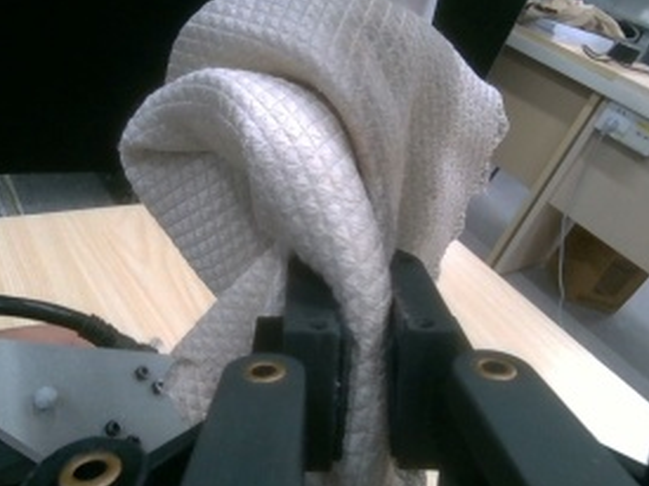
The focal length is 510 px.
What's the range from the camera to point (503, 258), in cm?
185.6 cm
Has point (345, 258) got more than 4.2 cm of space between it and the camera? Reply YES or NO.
YES
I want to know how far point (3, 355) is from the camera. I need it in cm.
12.2 cm
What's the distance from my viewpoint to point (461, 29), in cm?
150.6 cm
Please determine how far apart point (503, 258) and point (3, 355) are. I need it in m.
1.876 m
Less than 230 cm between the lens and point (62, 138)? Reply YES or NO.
YES
